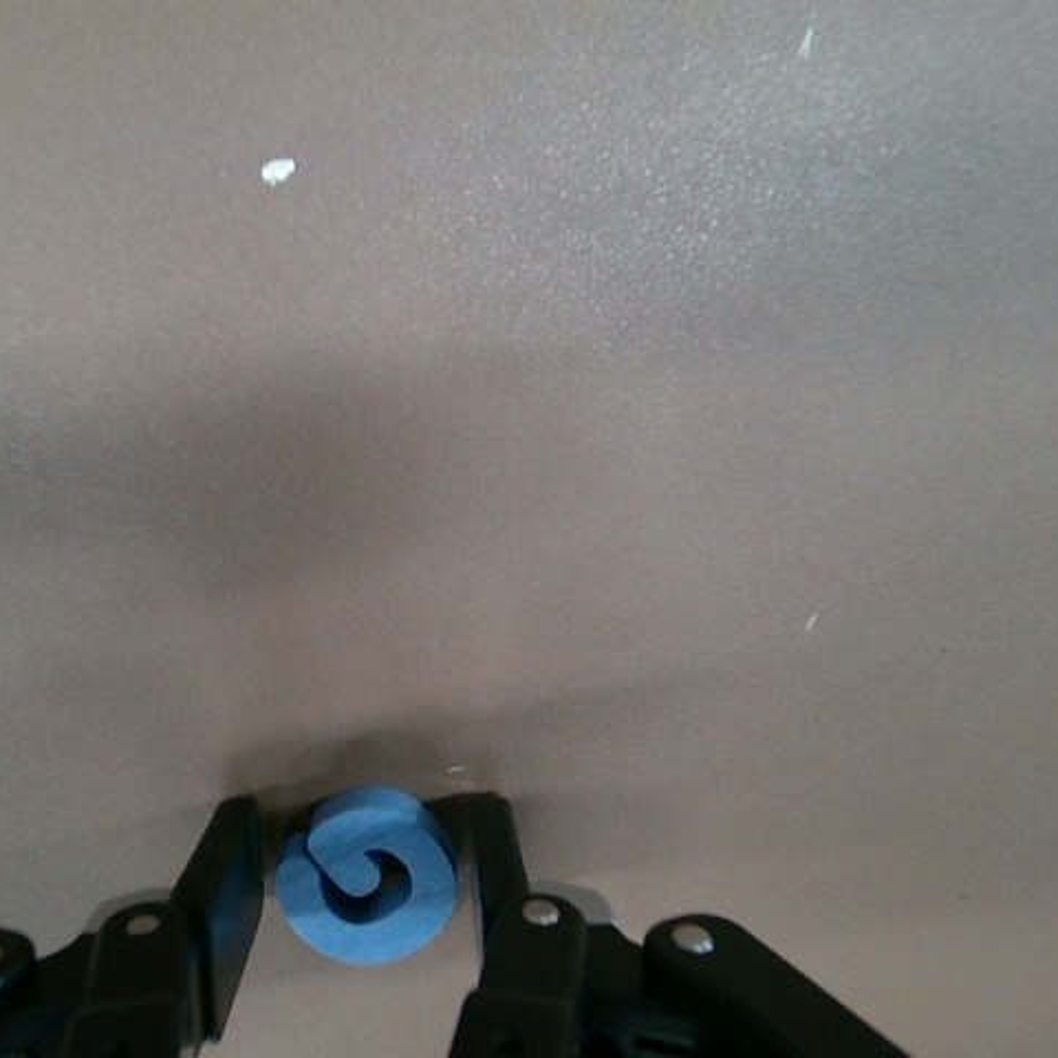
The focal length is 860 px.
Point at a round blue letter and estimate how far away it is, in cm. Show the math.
Pixel: (369, 884)
Edge pixels: (305, 942), (433, 815)
Span in pixels = √((433 − 305)² + (942 − 815)²) = 180 px
True span ≈ 3.2 cm
Depth = focal length × true span / span in pixels = 860 × 3.2 / 180 = 15.3 cm
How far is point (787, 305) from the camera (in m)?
0.136
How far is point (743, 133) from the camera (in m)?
0.129
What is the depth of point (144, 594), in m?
0.144
